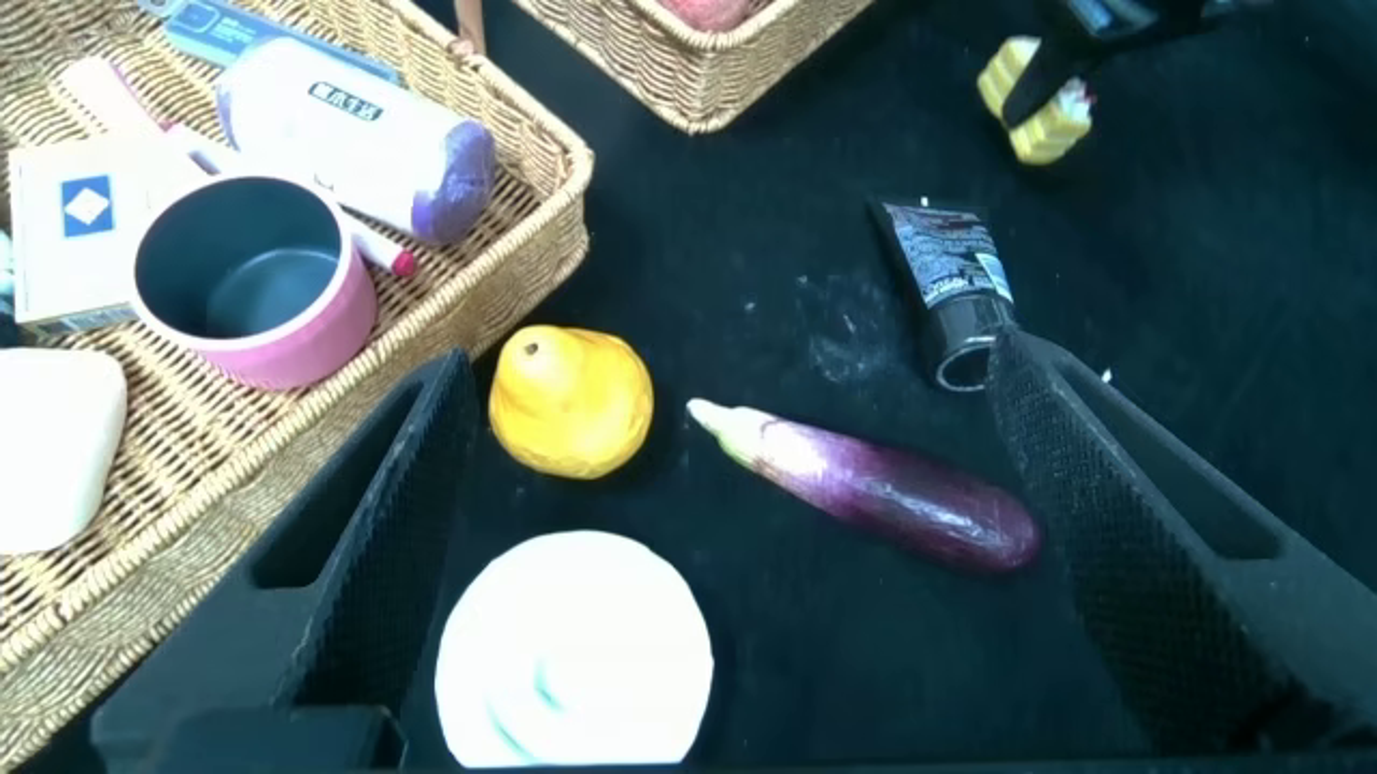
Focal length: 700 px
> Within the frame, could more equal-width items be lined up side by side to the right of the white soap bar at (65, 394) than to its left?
Yes.
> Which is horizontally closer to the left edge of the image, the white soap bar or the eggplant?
The white soap bar.
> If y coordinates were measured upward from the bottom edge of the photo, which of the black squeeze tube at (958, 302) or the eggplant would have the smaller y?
The eggplant.
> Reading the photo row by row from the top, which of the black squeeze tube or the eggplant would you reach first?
The black squeeze tube.
